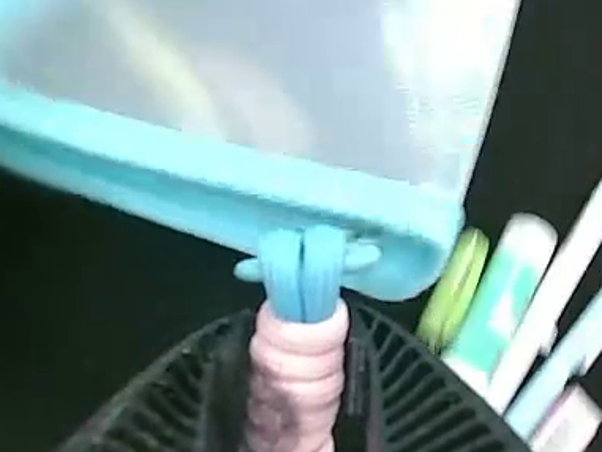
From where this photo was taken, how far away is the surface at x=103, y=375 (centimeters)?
22.3 centimeters
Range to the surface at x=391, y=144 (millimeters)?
234 millimeters
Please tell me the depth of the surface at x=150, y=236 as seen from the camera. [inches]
9.2 inches
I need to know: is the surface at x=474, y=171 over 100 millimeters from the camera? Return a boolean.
true
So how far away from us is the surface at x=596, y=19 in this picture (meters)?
0.309 meters
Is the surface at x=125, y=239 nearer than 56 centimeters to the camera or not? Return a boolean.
true
